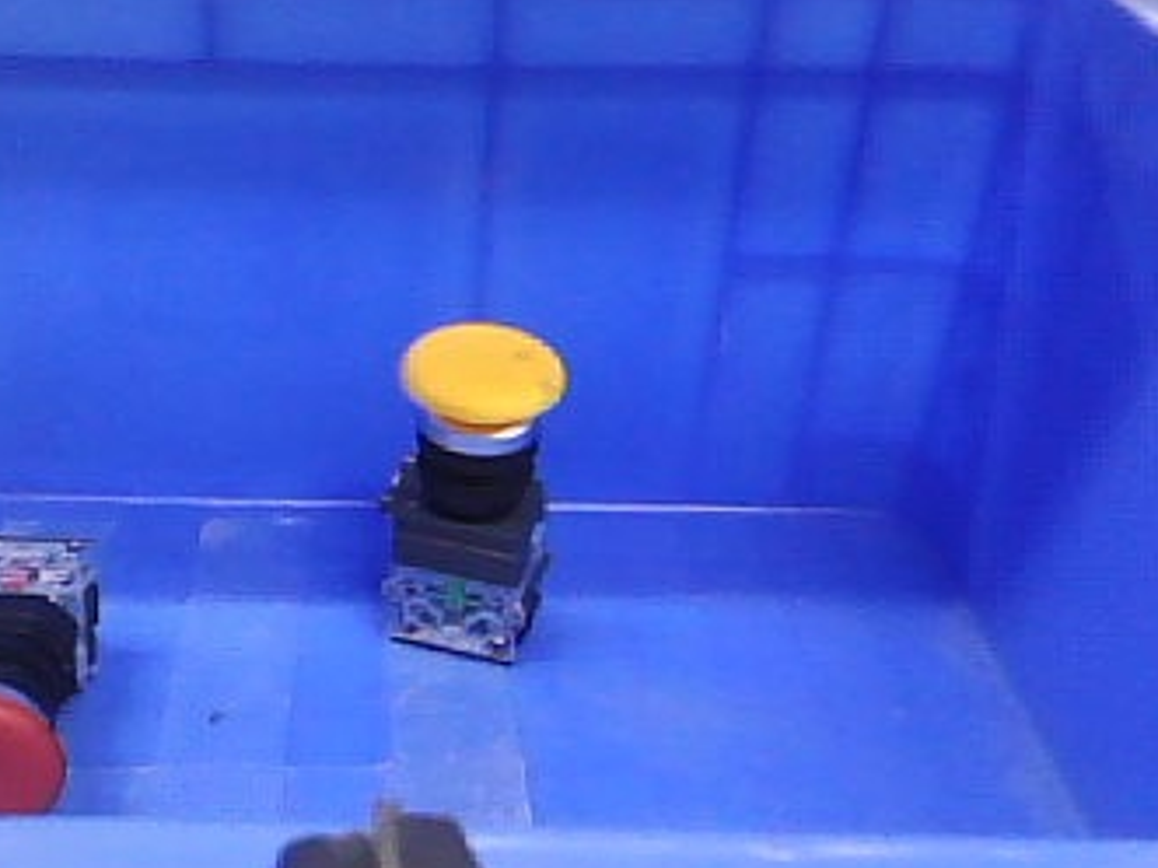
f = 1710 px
Q1. would the yellow button be more than 1 inch across
A1. Yes.

